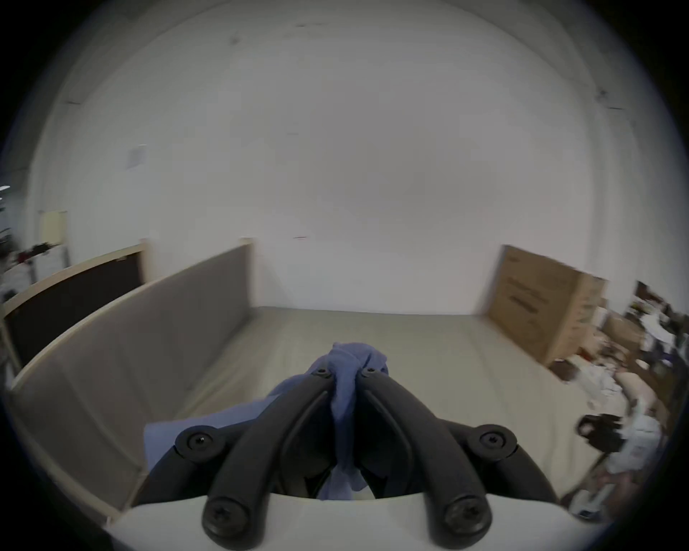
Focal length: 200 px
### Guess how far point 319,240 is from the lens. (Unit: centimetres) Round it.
That's 101 centimetres.

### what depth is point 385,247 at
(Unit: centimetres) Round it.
Roughly 105 centimetres.

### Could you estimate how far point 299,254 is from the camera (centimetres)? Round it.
Estimated at 103 centimetres.

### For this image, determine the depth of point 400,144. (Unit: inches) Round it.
Estimated at 35 inches.

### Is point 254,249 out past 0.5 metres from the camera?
Yep.

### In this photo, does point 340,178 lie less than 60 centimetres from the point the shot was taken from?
Nope.

